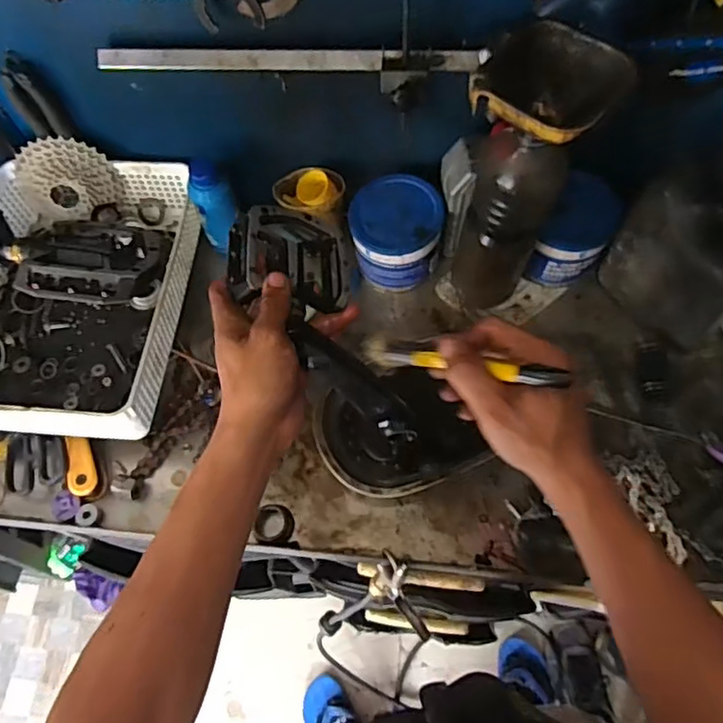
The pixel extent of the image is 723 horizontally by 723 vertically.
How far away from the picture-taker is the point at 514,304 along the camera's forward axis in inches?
28.60

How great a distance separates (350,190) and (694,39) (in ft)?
1.179

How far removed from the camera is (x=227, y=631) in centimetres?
140.3

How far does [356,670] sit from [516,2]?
49.23 inches

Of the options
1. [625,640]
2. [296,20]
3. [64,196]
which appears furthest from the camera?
[64,196]

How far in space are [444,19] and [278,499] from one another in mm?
492

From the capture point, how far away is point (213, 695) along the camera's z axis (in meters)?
1.348

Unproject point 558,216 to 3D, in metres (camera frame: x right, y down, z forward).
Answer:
(0.213, -0.161, 0.675)

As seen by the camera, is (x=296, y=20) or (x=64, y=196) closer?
(x=296, y=20)

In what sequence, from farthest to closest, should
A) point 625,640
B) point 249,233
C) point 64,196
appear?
point 64,196
point 249,233
point 625,640

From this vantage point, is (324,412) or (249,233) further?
(324,412)

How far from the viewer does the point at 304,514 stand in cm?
64.1

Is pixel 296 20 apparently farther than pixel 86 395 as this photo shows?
No

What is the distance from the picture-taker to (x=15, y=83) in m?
0.610

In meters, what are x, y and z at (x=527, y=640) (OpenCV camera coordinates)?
(0.343, 0.582, 1.341)

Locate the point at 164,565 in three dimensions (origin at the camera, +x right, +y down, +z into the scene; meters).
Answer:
(-0.126, 0.127, 0.386)

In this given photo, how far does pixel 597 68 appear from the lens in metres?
0.466

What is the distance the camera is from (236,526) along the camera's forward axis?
0.412 meters

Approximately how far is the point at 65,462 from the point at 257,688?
938mm

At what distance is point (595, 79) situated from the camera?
47.0cm

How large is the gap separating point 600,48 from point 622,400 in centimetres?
36.1

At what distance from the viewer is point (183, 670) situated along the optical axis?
0.379 m

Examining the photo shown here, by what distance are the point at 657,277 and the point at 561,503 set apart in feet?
1.052
